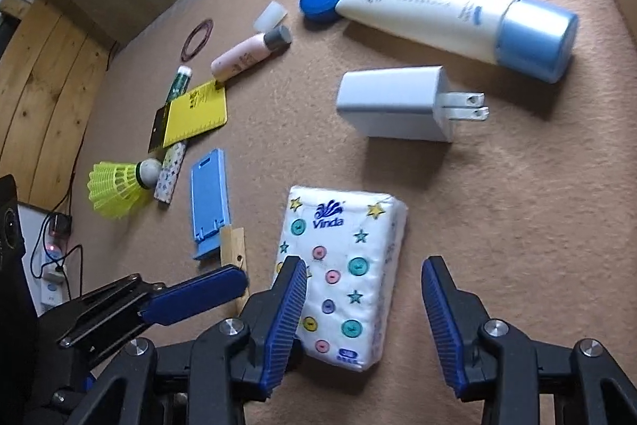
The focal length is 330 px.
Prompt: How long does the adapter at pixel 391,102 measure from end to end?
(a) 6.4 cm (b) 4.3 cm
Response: (a) 6.4 cm

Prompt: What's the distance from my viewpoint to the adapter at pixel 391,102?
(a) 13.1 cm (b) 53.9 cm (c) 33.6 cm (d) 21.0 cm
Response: (a) 13.1 cm

